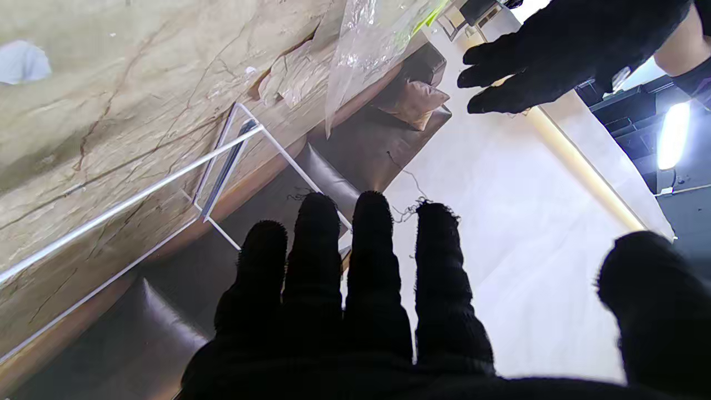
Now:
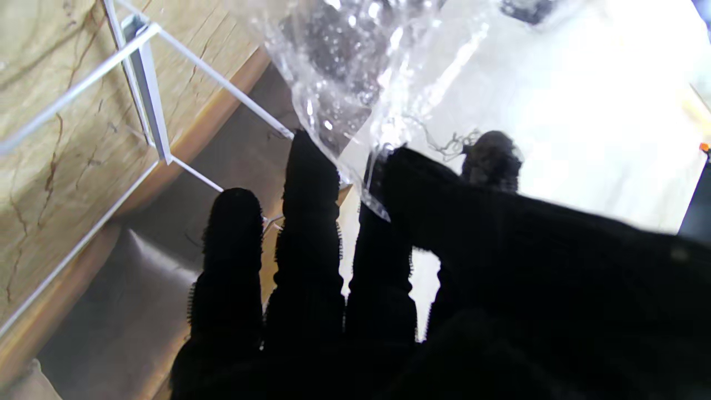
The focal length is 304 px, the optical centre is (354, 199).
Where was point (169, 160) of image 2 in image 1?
[206, 218]
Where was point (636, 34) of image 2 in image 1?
[582, 174]
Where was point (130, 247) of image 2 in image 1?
[138, 295]
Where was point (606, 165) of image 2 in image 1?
[569, 278]
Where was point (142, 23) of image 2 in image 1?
[254, 124]
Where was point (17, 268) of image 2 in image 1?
[59, 288]
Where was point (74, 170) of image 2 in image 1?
[146, 211]
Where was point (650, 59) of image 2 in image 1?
[596, 194]
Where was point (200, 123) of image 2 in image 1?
[229, 196]
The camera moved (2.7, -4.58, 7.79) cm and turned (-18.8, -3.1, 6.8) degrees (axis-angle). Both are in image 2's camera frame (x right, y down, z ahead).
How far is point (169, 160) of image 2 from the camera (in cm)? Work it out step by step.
Match in image 1: (206, 218)
Lens distortion: small
Corrected for the turn = (206, 218) rotated by (18.8, 3.1, -6.8) degrees = (220, 134)
Parallax in x = 220 − 169 = 51 px
Pixels from centre = 220 − 354 = -134 px
Depth = (focal length × move right − pixels from centre × move ahead) ÷ parallax = (304 × 2.7 − (-134) × 7.79) ÷ 51 = (820.8 − (-1043.86)) ÷ 51 = 1864.66 ÷ 51 = 36.6 cm
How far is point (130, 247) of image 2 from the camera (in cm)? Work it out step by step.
Match in image 1: (138, 295)
Lens distortion: small
Corrected for the turn = (138, 295) rotated by (18.8, 3.1, -6.8) degrees = (179, 212)
Parallax in x = 179 − 130 = 49 px
Pixels from centre = 179 − 354 = -175 px
Depth = (focal length × move right − pixels from centre × move ahead) ÷ parallax = (304 × 2.7 − (-175) × 7.79) ÷ 49 = (820.8 − (-1363.25)) ÷ 49 = 2184.05 ÷ 49 = 44.6 cm
